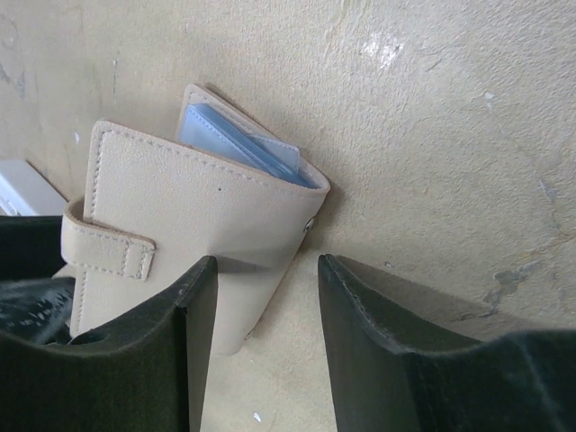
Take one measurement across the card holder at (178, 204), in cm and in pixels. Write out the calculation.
Physical size: about 8.1 cm
Edges: (86, 183), (276, 287)
Apparent size = sqrt((276 - 86)^2 + (287 - 183)^2) = 217 px
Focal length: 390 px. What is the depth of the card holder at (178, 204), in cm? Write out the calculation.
Distance from the camera = focal length * physical size / apparent size = 390 * 8.1 / 217 = 14.6 cm
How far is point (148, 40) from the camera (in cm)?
18.0
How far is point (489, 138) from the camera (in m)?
0.102
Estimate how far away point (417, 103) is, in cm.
11.1
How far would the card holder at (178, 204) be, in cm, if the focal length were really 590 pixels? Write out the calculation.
Distance from the camera = focal length * physical size / apparent size = 590 * 8.1 / 217 = 22.0 cm
